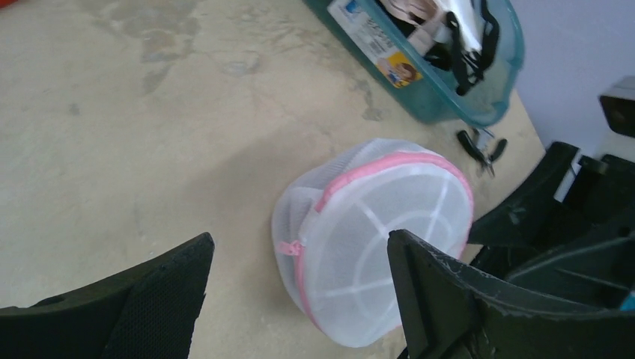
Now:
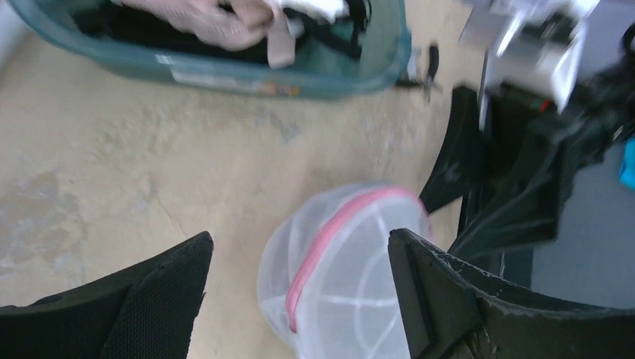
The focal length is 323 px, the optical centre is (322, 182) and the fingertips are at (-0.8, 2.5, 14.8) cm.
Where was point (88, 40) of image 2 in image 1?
out of view
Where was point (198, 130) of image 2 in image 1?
[313, 57]
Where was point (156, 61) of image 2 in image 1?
out of view
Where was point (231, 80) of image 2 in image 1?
[370, 37]
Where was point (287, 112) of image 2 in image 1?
[380, 99]
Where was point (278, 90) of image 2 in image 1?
[393, 72]
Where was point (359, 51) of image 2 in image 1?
[465, 90]
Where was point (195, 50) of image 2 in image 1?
out of view
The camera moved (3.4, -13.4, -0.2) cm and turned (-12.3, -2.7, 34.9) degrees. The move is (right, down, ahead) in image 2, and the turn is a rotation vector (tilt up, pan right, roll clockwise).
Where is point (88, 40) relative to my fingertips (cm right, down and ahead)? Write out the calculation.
In image 1: out of view, so can't triangulate
Estimated depth ≈ 24.7 cm
Right of the camera ≈ -18.2 cm
Down from the camera ≈ -11.0 cm
Offset = (right, down, depth) - fingertips = (-18.2, -11.0, 24.7) - (-0.8, 2.5, 14.8) = (-17.4, -13.5, 9.9) cm
Between the fingers? no
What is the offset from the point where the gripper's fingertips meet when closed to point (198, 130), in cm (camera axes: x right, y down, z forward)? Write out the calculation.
In image 1: (313, 57)
Lens distortion: small
Corrected for the turn = (313, 57) rotated by (12.3, 2.7, -34.9) degrees = (228, 1)
Shift in y = 1 - 130 = -129 px
Pixels from centre = 1 - 182 = -181 px
Depth = (focal length * move down - pixels from centre * move ahead) / shift = (323 * (-13.4) - (-181) * (-0.2)) / (-129) = (-4328.2 - 36.2) / (-129) = -4364.4 / (-129) = 33.8 cm
Right of the camera = (x - centre x) * depth / focal length = (198 - 322) * 33.8 / 323 = -13.0 cm
Down from the camera = (y - centre y) * depth / focal length = (130 - 182) * 33.8 / 323 = -5.4 cm
Offset = (right, down, depth) - fingertips = (-13.0, -5.4, 33.8) - (-0.8, 2.5, 14.8) = (-12.2, -7.9, 19.0) cm
Between the fingers? no
